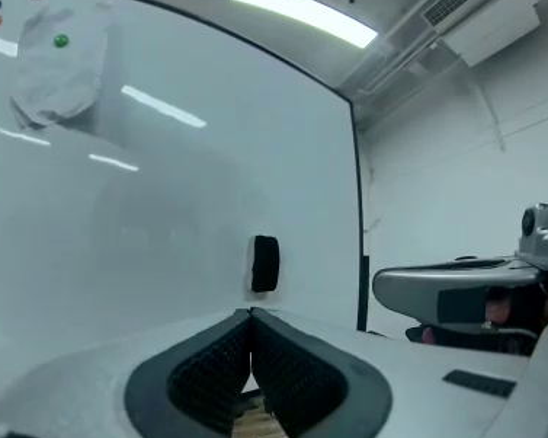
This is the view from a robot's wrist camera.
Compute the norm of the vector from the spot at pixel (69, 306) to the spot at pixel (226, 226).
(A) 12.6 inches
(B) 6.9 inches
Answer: (A)
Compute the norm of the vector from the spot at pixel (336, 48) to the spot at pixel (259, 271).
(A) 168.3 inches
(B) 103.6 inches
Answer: (B)
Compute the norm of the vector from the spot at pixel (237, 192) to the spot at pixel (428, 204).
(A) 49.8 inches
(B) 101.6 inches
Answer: (B)
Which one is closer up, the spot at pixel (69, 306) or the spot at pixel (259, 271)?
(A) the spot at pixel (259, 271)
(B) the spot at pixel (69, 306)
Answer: (B)
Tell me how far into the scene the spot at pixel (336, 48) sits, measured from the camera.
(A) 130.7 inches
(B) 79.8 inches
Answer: (B)
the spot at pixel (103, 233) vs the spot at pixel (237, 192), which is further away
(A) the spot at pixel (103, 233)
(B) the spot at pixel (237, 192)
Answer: (B)
